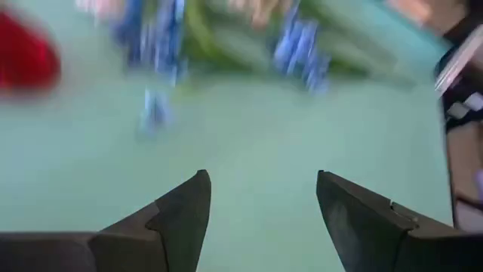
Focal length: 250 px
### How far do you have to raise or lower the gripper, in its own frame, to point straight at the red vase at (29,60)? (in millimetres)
up by 48 mm

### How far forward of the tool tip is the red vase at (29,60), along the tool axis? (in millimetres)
about 109 mm

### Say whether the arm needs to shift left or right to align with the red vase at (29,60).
left

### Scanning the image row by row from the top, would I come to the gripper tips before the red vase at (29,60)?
no

